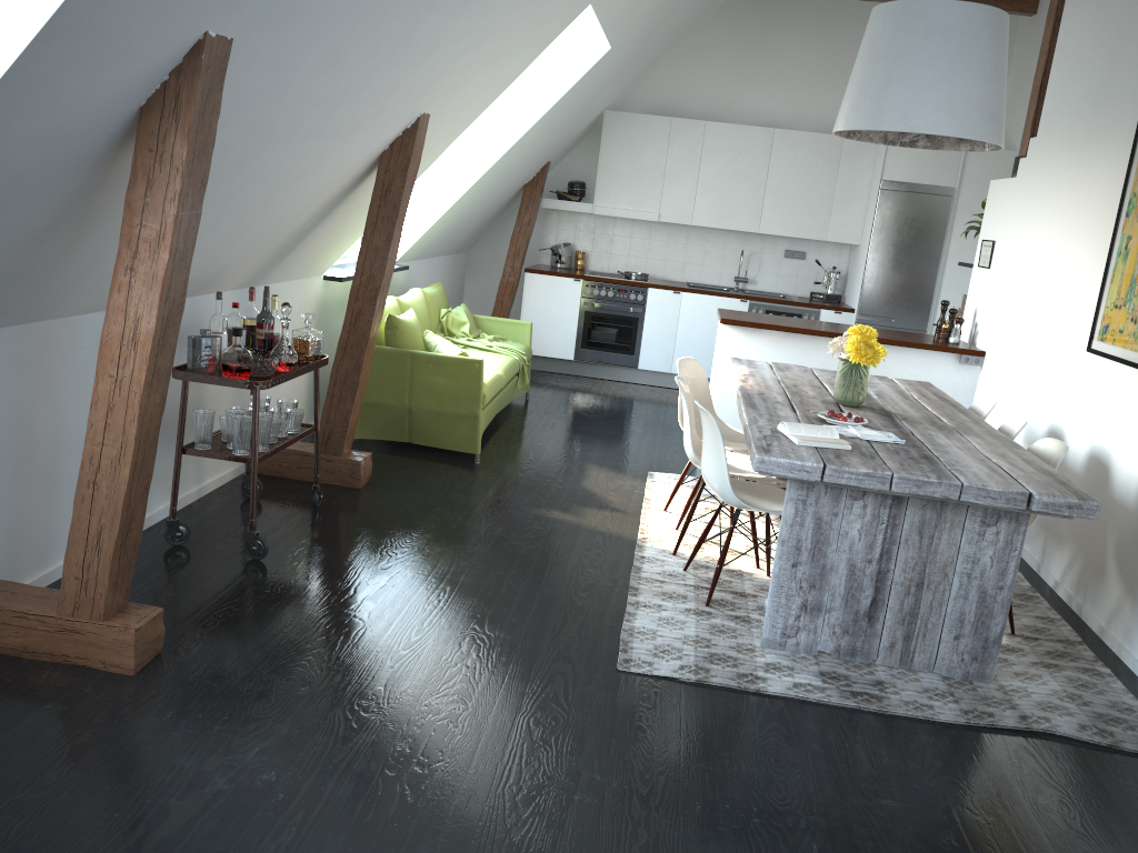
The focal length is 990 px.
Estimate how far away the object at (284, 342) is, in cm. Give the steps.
Endpoints: (281, 304), (289, 366)
True span ≈ 26.1 cm
Span in pixels = sqrt((289 - 281)^2 + (366 - 304)^2) = 63 px
Depth = focal length * true span / span in pixels = 990 * 26.1 / 63 = 410.1 cm
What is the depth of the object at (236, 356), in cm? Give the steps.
Endpoints: (239, 327), (234, 378)
True span ≈ 20.0 cm
Span in pixels = sqrt((239 - 234)^2 + (378 - 327)^2) = 51 px
Depth = focal length * true span / span in pixels = 990 * 20.0 / 51 = 388.2 cm
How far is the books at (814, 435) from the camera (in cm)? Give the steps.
Endpoints: (777, 425), (850, 448)
True span ≈ 28.4 cm
Span in pixels = sqrt((850 - 777)^2 + (448 - 425)^2) = 77 px
Depth = focal length * true span / span in pixels = 990 * 28.4 / 77 = 365.1 cm
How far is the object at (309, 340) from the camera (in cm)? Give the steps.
Endpoints: (307, 313), (307, 360)
True span ≈ 21.3 cm
Span in pixels = 360 - 313 = 47 px
Depth = focal length * true span / span in pixels = 990 * 21.3 / 47 = 448.7 cm
